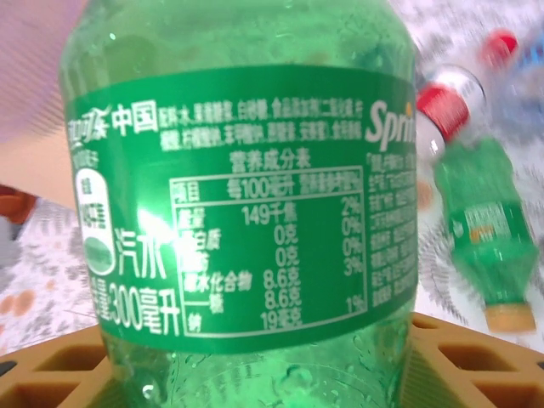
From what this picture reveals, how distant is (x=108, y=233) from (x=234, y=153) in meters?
0.026

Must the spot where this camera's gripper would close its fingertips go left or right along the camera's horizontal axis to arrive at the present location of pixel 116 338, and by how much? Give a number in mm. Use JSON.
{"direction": "left", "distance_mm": 28}

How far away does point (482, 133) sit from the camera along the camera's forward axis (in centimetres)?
34.7

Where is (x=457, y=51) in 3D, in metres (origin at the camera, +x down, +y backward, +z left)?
(-0.184, -0.401, -0.223)

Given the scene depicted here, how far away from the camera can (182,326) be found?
0.052 metres

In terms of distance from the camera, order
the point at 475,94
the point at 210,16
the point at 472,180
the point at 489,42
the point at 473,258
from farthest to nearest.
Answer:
the point at 489,42
the point at 475,94
the point at 472,180
the point at 473,258
the point at 210,16

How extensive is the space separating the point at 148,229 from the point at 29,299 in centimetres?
59.6

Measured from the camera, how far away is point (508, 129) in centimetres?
31.8

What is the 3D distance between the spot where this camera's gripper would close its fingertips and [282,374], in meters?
0.040

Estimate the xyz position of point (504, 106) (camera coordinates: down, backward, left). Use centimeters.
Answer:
(-8.9, -30.5, -21.3)

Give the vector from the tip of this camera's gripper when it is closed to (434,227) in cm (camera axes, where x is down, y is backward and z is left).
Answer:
(-1.1, -23.2, -15.8)

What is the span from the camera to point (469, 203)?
26.9 cm

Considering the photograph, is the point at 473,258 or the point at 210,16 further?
the point at 473,258

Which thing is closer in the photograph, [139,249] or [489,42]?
[139,249]

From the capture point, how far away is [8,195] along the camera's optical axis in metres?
0.636

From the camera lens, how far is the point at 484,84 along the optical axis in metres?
0.345

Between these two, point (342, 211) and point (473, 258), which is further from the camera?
point (473, 258)

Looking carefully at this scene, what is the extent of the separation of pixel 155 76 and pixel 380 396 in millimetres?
67

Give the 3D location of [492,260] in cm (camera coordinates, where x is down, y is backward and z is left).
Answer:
(4.3, -25.0, -16.6)

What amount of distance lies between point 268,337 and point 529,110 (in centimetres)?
34.3

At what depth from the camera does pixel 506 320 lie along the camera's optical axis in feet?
0.791

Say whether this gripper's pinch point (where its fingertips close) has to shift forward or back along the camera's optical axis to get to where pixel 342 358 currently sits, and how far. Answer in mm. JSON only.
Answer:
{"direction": "back", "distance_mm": 37}

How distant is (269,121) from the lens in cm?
4.9

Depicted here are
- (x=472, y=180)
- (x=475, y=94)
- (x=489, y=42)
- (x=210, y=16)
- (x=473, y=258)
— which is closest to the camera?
(x=210, y=16)

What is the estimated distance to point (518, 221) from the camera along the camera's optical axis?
251 millimetres

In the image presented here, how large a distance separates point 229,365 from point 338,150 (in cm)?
3.8
